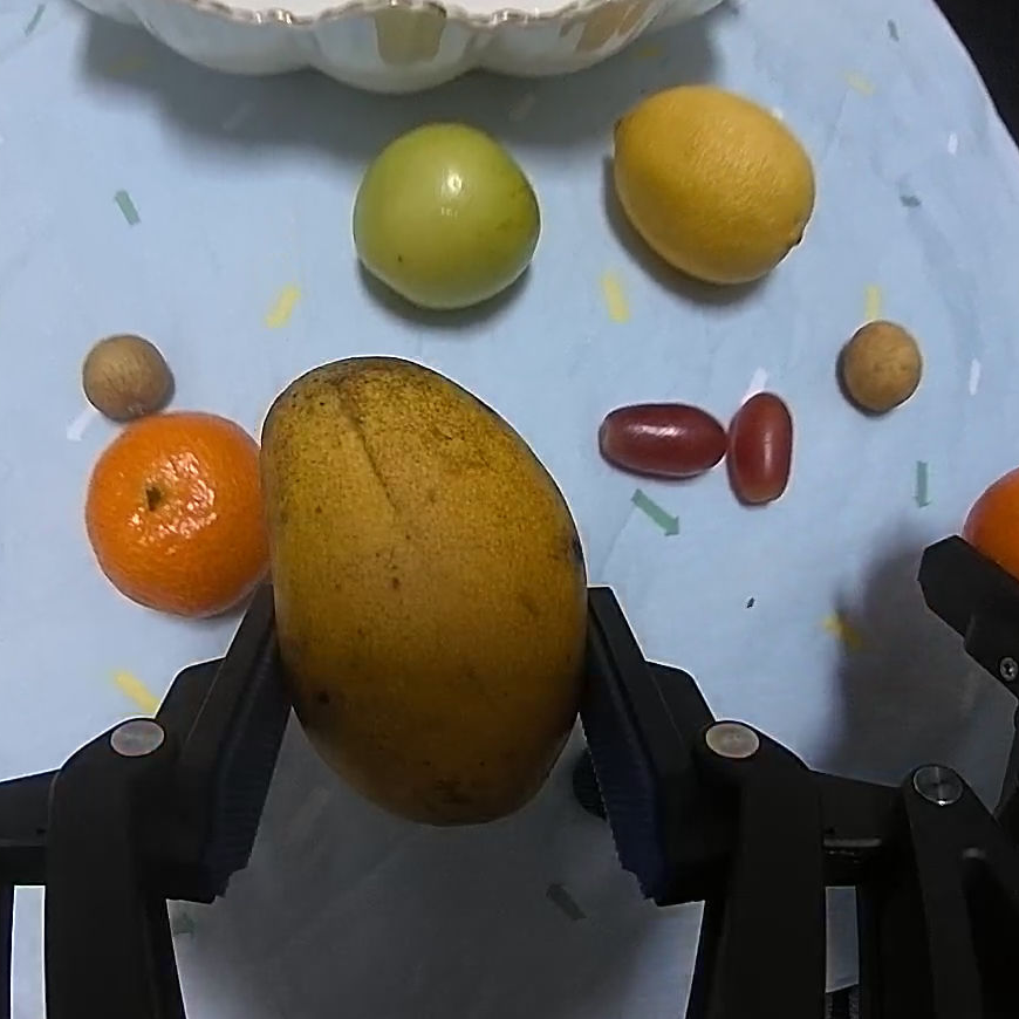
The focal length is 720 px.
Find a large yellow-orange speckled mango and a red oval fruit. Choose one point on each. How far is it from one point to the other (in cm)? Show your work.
Large yellow-orange speckled mango: pixel (425, 542), depth ≈ 9.5 cm
Red oval fruit: pixel (652, 436), depth ≈ 17.9 cm
Gap in the image plane ≈ 5.8 cm
Depth gap = 17.9 - 9.5 = 8.4 cm
Distance = sqrt(gap in the image plane^2 + depth gap^2) = sqrt(5.8^2 + 8.4^2) = 10.2 cm
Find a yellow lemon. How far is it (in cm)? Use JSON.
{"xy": [711, 177], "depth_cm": 17.1}
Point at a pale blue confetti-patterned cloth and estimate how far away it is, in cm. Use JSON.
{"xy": [15, 183], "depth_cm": 20.8}
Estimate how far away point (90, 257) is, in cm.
20.0
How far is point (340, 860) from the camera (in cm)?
15.1
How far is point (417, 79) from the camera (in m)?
0.19
